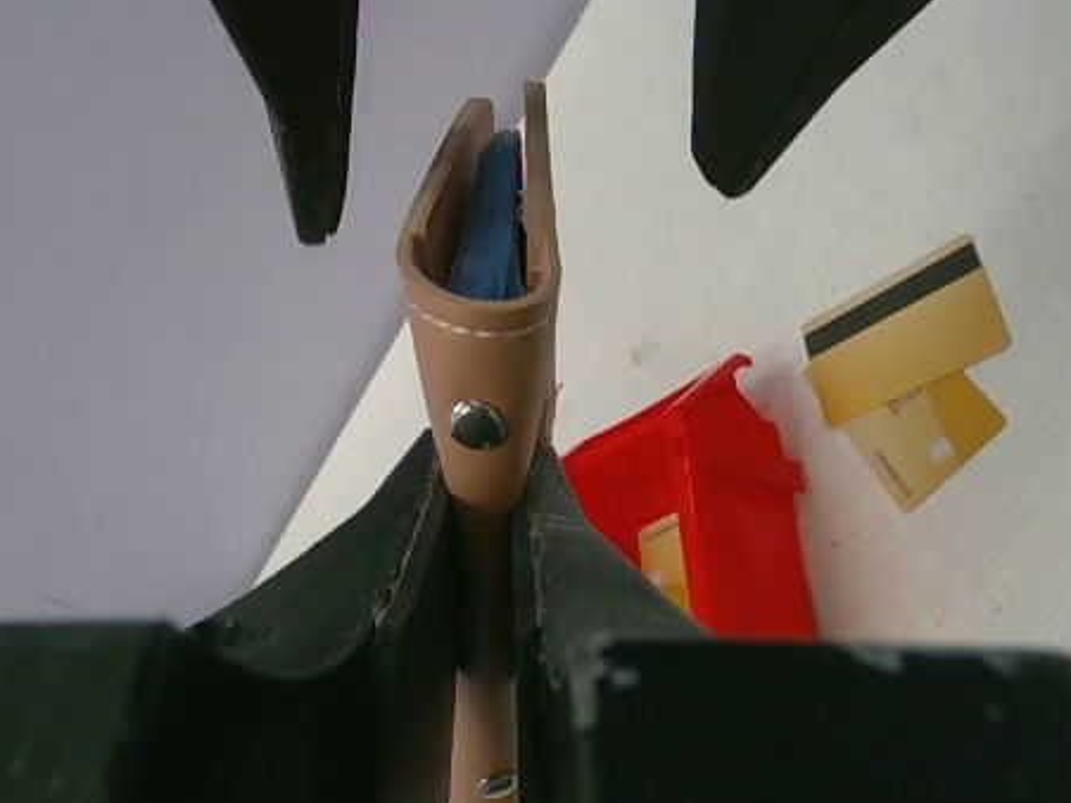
### To grasp the gold credit card at column 915, row 443, what opening width is needed (millimeters)?
~36 millimetres

### If I'm looking through this camera, how far away is the gold credit card at column 915, row 443 (millimeters)?
~372 millimetres

### At what distance from the camera does the brown holder appear (millimeters)?
~103 millimetres

### Compute the norm of the vector from the brown holder at column 483, row 352 to the gold credit card at column 915, row 443. Answer in millimeters.
~316 millimetres

### Give the true size of the gold credit card at column 915, row 443 along its longest axis. Answer in millimeters.
~54 millimetres

